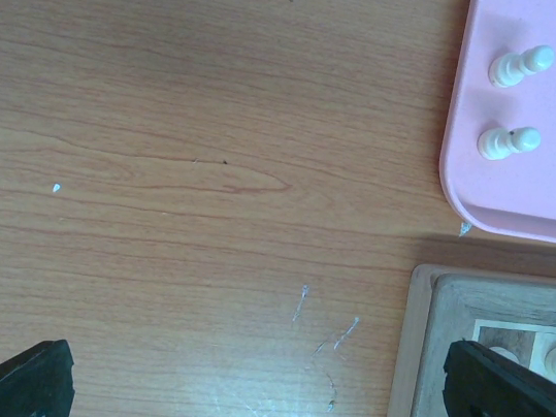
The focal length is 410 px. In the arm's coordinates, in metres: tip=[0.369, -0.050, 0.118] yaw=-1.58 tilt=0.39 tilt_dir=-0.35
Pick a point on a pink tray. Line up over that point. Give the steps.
Pink tray: pixel (526, 195)
Spot straight below the gripper: (231, 276)
Offset right in the image ≈ 0.157 m
Offset up in the image ≈ 0.039 m
Image right, in the arm's axes = (cos(yaw), sin(yaw)) = (cos(-1.58), sin(-1.58)) = (-0.009, -1.000)
Image up, in the arm's axes = (-sin(yaw), cos(yaw)) = (1.000, -0.009)
Move = offset right × image right + offset up × image up = 0.157 × (-0.009, -1.000) + 0.039 × (1.000, -0.009) = (0.038, -0.157) m
Target = tip + move = (0.369, -0.050) + (0.038, -0.157) = (0.407, -0.207) m
Distance to move = √(0.038² + (-0.157)²) = 0.162 m
Already lined up (within 0.02 m)? 0.162 ≥ 0.02, so no
